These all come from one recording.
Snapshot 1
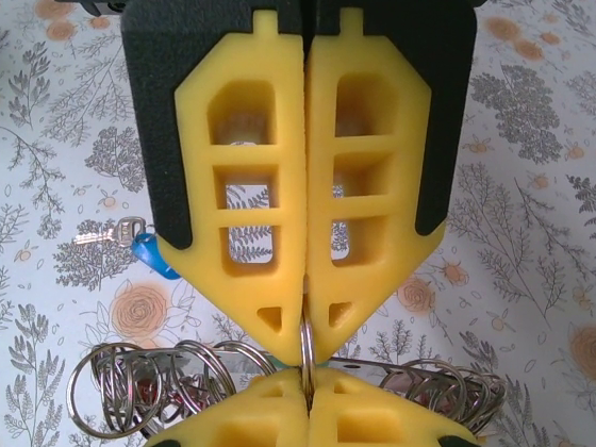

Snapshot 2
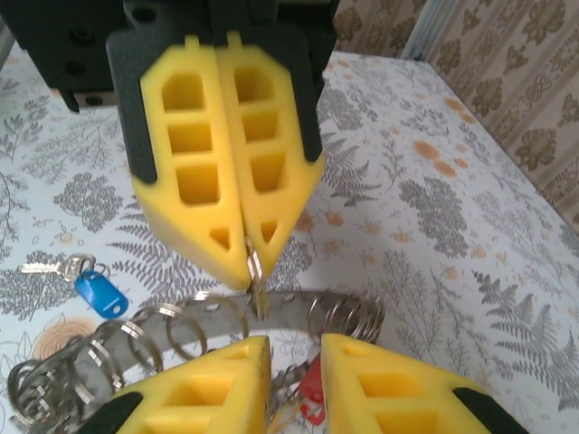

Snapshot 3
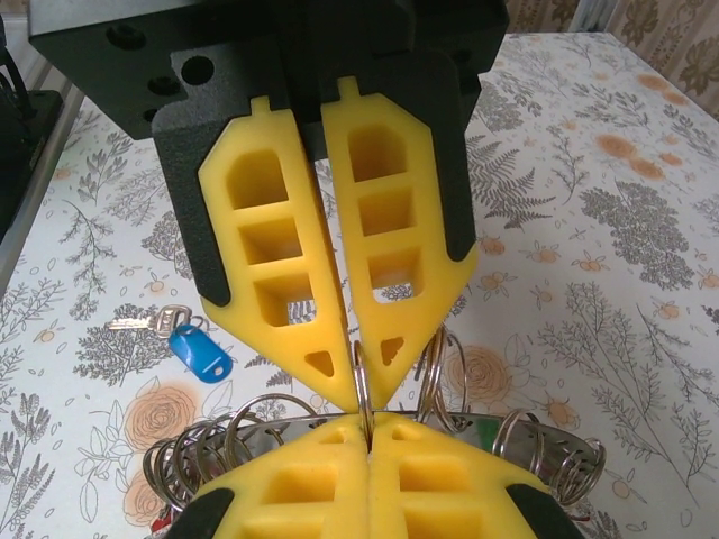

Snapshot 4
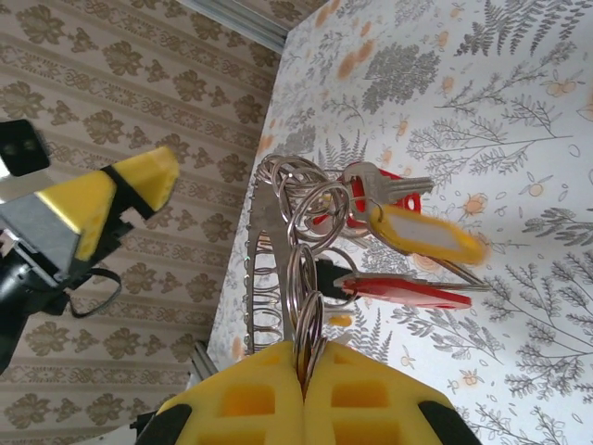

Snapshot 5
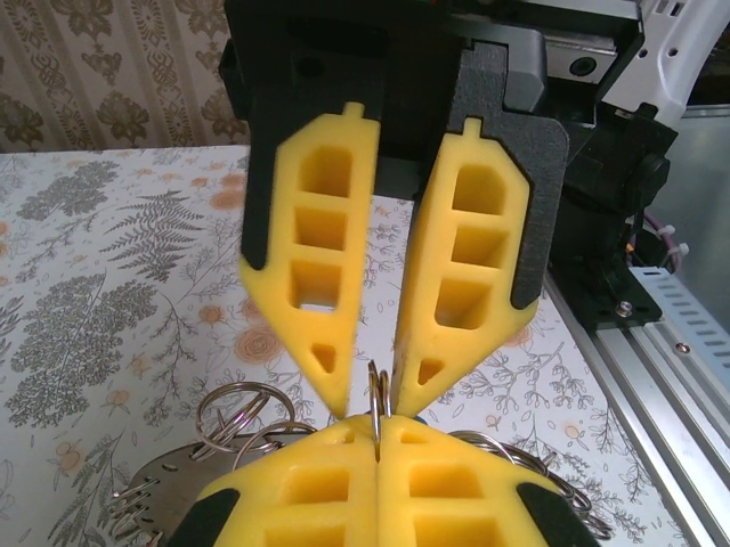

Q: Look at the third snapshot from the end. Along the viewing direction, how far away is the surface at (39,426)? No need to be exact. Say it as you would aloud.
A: ten inches
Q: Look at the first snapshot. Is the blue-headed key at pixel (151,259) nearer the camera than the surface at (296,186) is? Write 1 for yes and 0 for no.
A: 0
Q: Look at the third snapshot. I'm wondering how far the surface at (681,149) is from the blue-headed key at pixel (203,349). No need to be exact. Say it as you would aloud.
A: twenty inches
